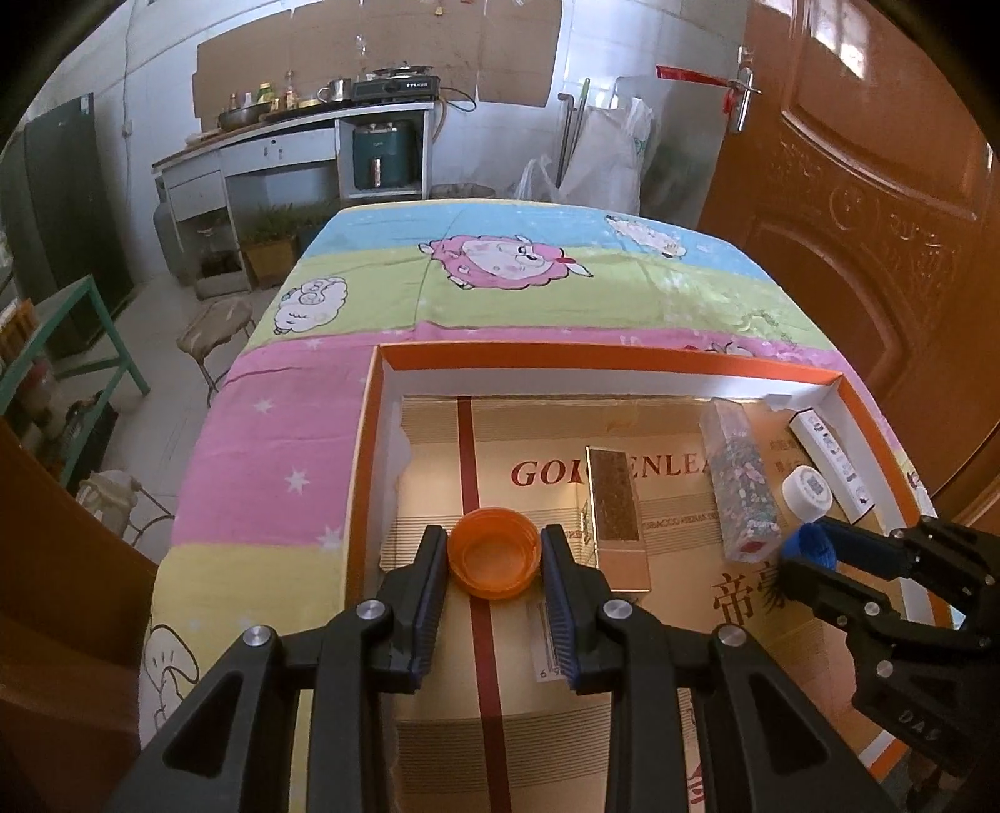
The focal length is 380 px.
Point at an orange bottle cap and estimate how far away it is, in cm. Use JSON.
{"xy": [494, 546], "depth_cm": 12.5}
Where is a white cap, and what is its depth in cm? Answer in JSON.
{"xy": [807, 495], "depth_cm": 14.1}
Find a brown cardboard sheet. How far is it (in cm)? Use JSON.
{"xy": [529, 444], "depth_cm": 16.4}
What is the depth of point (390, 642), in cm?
7.3
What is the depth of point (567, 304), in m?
0.246
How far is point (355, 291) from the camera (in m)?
0.241
